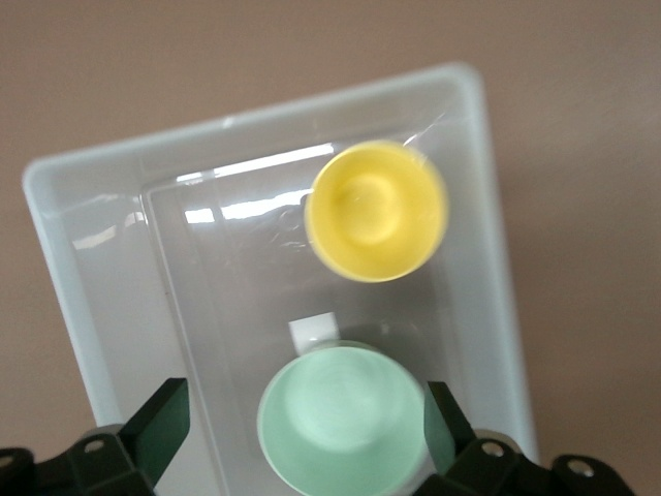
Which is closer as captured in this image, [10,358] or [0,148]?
[0,148]

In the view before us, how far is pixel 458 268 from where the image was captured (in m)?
0.31

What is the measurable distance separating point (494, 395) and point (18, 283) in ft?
1.31

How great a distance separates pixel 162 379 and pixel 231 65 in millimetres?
255

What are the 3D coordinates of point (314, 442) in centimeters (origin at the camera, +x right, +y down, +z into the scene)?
(-1.6, 15.5, 32.5)

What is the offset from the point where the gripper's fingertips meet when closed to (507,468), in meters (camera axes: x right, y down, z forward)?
(0.053, -0.009, -0.067)

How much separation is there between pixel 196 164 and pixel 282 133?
8.0 cm

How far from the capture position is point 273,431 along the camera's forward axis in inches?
11.73

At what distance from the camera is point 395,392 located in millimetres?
318

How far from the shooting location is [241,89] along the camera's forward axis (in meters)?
0.30

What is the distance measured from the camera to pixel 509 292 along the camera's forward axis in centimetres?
31.2

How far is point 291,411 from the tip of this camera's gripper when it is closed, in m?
0.17

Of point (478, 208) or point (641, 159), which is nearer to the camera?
point (478, 208)

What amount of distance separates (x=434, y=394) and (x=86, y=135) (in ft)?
1.04

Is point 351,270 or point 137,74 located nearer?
point 351,270

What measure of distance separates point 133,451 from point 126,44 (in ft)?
0.98

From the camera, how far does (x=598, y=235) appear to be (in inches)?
11.99

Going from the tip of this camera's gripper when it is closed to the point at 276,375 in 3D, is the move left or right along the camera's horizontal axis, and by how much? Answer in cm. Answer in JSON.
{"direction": "left", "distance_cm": 3.2}

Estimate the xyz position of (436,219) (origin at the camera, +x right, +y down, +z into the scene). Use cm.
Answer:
(5.7, -1.8, 22.4)

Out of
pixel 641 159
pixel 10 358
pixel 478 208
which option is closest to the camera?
pixel 478 208

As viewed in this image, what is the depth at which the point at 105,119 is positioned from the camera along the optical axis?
1.003 ft

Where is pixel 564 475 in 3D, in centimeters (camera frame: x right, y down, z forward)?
(5.4, 5.3, 9.4)

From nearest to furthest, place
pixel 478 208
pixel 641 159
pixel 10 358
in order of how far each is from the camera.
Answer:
pixel 478 208 → pixel 641 159 → pixel 10 358

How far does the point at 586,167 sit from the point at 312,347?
25.2 cm

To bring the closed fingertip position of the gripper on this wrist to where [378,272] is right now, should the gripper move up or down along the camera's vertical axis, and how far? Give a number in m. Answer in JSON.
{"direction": "up", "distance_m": 0.050}

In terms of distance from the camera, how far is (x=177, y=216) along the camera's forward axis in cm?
31.3

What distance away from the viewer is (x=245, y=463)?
33.9 centimetres
